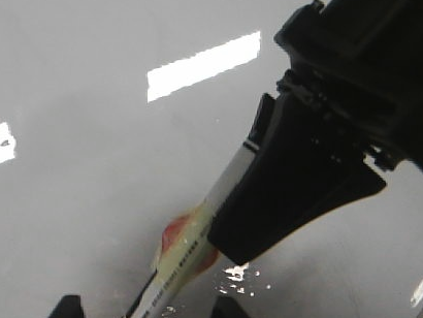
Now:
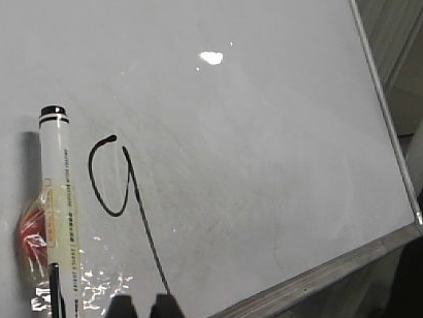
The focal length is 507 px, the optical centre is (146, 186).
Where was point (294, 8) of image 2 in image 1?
[272, 32]
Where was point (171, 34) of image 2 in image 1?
[146, 155]
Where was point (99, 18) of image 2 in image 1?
[60, 192]
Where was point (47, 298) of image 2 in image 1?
out of view
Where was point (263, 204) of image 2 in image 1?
[326, 282]
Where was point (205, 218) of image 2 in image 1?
out of view
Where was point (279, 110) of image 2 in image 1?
hidden
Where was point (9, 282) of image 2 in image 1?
out of view
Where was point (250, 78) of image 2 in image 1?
hidden
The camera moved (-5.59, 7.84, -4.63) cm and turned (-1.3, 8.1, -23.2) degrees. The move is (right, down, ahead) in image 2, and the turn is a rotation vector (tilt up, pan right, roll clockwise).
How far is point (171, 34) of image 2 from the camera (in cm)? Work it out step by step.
Match in image 1: (146, 155)
Lens distortion: small
Without the rotation = (146, 155) rotated by (1.3, -8.1, 23.2) degrees = (90, 132)
Shift in y = 132 - 34 = 98 px
Pixels from centre = 132 - 186 = -54 px
Depth = (focal length × move down - pixels from centre × move ahead) / shift = (507 × 7.84 - (-54) × (-4.63)) / 98 = (3974.88 - 250.02) / 98 = 3724.86 / 98 = 38.0 cm
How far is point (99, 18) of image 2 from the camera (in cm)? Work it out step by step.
Match in image 1: (60, 192)
Lens distortion: small
Without the rotation = (60, 192) rotated by (1.3, -8.1, 23.2) degrees = (-7, 131)
Shift in y = 131 - 18 = 113 px
Pixels from centre = 131 - 186 = -55 px
Depth = (focal length × move down - pixels from centre × move ahead) / shift = (507 × 7.84 - (-55) × (-4.63)) / 113 = (3974.88 - 254.65) / 113 = 3720.23 / 113 = 32.9 cm
